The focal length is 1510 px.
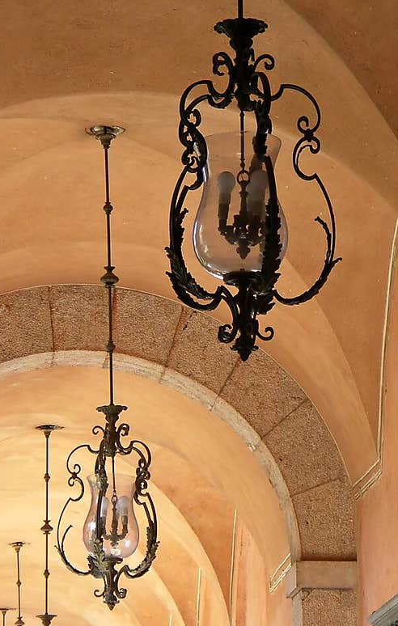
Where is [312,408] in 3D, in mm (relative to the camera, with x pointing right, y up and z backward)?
(626, -528, -8311)

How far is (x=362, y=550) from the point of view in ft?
25.7

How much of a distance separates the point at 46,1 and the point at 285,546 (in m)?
4.00

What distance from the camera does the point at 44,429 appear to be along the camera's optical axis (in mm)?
10779

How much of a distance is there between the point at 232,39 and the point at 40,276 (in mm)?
4053

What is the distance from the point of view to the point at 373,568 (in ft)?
24.7

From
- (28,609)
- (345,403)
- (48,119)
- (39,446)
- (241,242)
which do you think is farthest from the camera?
(28,609)

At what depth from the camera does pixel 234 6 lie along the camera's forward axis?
5.71 meters

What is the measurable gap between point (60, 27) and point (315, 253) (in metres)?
2.05

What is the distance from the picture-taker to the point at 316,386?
8122 millimetres

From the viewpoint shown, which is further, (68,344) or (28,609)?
(28,609)

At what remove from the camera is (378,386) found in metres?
7.49

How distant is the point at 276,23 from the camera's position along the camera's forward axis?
5.65 m

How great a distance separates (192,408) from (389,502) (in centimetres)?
232

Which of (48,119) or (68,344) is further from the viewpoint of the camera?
(68,344)

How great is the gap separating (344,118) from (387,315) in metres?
1.61

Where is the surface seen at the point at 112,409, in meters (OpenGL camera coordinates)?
(-0.40, -0.44, -6.85)

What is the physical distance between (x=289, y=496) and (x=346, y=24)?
3.27 metres

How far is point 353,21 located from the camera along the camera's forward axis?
5.56 m

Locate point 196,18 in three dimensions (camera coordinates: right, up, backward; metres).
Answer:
(-0.01, 1.12, -5.80)

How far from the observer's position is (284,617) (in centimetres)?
871

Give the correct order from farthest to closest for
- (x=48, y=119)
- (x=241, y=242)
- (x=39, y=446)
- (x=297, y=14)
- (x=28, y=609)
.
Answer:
(x=28, y=609) → (x=39, y=446) → (x=48, y=119) → (x=297, y=14) → (x=241, y=242)

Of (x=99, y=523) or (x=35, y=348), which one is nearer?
(x=99, y=523)
